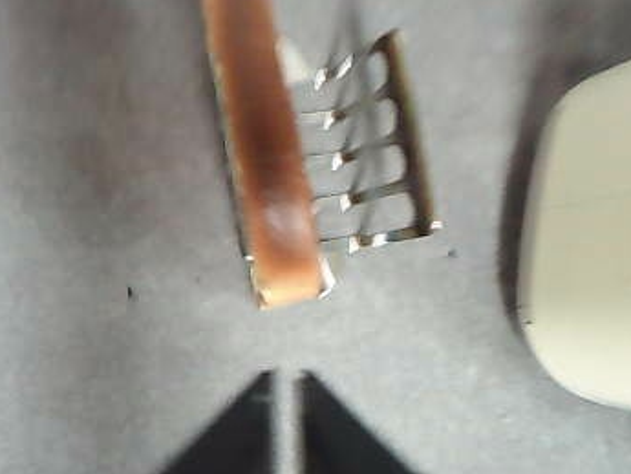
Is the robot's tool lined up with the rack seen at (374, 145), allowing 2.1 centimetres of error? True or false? False
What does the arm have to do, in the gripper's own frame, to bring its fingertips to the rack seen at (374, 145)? Right: 4.0 centimetres, then down: 2.5 centimetres, then forward: 25.2 centimetres
